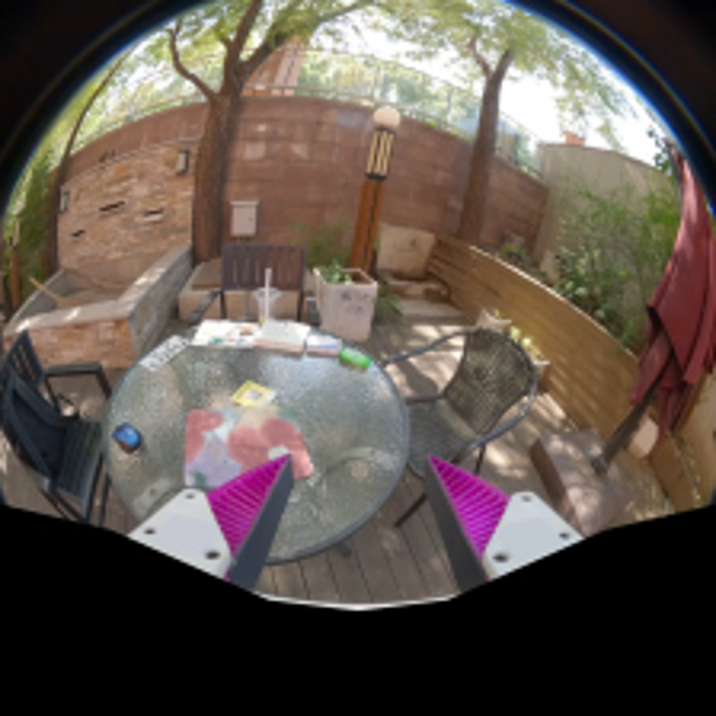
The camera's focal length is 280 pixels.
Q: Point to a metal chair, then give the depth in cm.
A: [487, 378], 114 centimetres
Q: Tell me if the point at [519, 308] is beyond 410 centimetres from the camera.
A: no
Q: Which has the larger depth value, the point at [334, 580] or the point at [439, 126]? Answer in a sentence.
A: Between the point at [334, 580] and the point at [439, 126], the more distant from the lens is the point at [439, 126].
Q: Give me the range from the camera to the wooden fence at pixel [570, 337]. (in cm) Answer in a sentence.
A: The distance between the lens and the wooden fence at pixel [570, 337] is 196 centimetres.
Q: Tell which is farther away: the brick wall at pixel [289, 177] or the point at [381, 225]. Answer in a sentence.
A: From the camera's viewpoint, the farther of the brick wall at pixel [289, 177] and the point at [381, 225] is the point at [381, 225].
